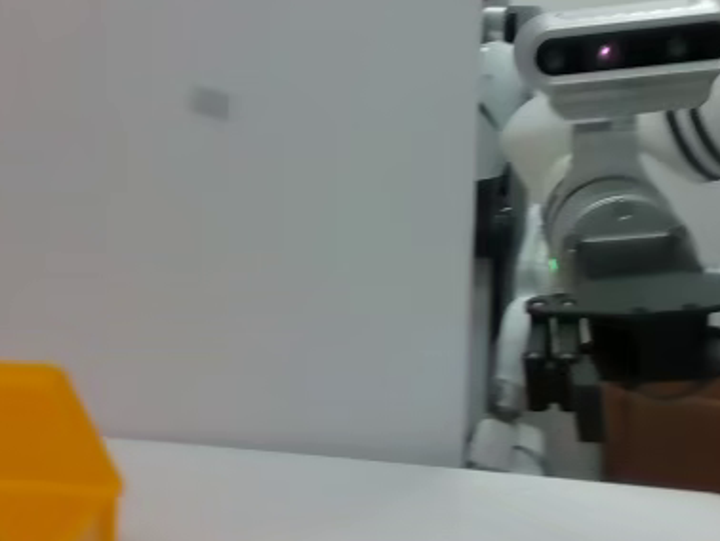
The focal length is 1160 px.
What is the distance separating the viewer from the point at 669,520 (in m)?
0.77

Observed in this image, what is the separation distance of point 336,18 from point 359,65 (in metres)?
0.04

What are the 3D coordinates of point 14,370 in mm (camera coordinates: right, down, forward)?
(-173, 50, 584)

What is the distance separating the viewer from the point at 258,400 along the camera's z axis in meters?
0.90

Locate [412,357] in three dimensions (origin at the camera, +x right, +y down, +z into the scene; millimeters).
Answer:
(40, 66, 885)

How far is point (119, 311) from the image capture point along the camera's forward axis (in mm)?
909

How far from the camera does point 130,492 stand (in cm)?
78.4

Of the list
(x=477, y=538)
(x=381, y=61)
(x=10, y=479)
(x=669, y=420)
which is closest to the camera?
(x=10, y=479)

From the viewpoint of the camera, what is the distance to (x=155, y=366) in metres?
0.91

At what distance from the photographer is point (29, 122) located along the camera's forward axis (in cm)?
89.8

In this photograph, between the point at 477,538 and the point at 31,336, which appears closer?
the point at 477,538

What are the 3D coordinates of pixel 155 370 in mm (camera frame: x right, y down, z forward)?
(-161, 79, 912)

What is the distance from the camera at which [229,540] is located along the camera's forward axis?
0.70 meters

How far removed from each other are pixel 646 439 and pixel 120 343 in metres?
1.91

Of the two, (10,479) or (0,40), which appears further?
(0,40)

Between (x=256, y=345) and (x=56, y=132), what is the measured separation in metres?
0.23

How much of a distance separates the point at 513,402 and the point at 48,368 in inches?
75.87

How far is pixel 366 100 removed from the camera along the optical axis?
33.86 inches

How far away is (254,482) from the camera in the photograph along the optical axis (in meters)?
0.81

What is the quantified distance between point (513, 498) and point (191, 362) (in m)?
0.27

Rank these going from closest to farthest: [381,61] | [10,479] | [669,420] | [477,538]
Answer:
1. [10,479]
2. [477,538]
3. [381,61]
4. [669,420]

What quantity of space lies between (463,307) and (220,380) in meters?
0.20
